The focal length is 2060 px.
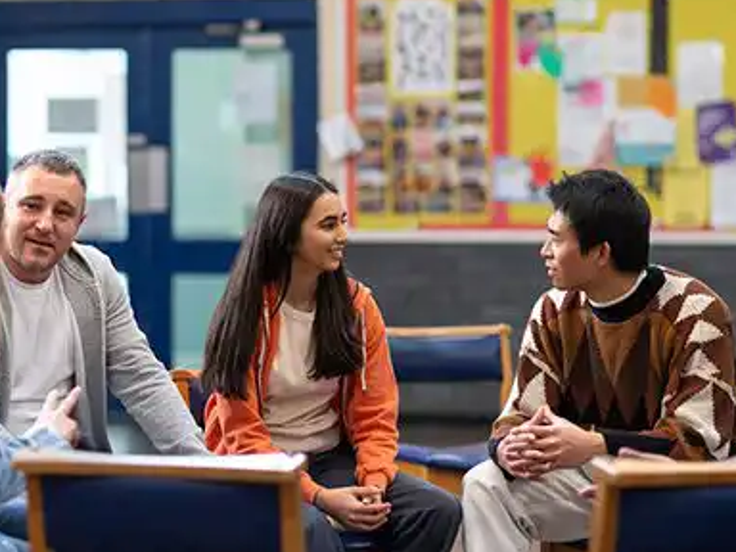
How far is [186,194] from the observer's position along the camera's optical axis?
10.4 metres

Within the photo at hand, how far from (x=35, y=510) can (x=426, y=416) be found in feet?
23.6

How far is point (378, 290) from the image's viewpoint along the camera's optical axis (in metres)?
10.2

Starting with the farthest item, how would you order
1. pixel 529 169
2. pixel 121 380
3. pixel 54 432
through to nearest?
pixel 529 169, pixel 121 380, pixel 54 432

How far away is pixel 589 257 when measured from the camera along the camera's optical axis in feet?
14.0

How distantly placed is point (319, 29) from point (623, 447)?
6.28 m

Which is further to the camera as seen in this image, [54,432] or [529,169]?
[529,169]

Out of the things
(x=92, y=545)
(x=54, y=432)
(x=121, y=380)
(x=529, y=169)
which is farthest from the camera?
(x=529, y=169)

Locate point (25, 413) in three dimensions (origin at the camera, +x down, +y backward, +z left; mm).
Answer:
(290, -4319, 722)

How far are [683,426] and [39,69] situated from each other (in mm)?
6854

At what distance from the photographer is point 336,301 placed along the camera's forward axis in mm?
4574

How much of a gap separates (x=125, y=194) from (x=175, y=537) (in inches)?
297

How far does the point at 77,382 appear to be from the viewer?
4.39 m

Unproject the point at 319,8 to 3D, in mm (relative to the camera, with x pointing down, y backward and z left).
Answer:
(-1313, -10114, 240)

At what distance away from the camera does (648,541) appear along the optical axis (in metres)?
3.04

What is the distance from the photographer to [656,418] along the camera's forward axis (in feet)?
14.2

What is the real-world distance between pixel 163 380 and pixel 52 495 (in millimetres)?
1402

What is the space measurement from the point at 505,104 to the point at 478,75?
191 mm

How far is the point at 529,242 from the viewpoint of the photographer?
10004mm

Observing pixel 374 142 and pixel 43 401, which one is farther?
pixel 374 142

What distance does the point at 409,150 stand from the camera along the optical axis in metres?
10.1

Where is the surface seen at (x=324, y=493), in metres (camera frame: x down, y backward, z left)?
(0.46, -4.39, 0.09)

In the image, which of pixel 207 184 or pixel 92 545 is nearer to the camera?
pixel 92 545
